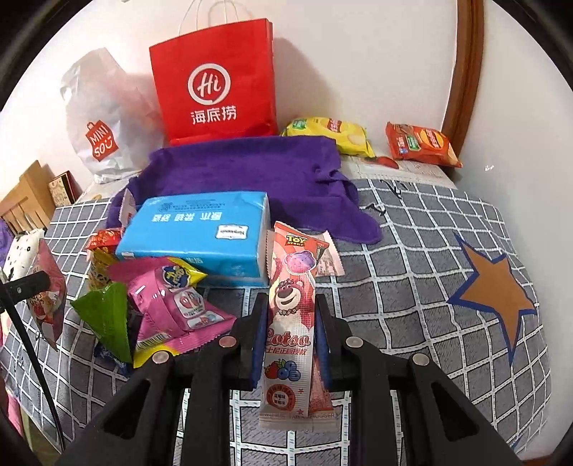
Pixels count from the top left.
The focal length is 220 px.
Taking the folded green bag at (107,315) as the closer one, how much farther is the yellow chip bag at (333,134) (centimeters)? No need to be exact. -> 27 cm
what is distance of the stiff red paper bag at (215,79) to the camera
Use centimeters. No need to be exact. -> 30 cm
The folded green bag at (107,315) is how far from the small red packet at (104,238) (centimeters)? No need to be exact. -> 11 cm
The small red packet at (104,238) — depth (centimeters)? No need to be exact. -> 19 cm
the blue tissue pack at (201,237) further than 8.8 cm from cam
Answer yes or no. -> yes
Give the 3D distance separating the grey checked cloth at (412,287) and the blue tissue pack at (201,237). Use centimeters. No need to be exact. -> 21 cm
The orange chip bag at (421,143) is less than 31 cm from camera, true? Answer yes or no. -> no
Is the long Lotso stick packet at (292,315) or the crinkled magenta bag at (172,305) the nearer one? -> the long Lotso stick packet
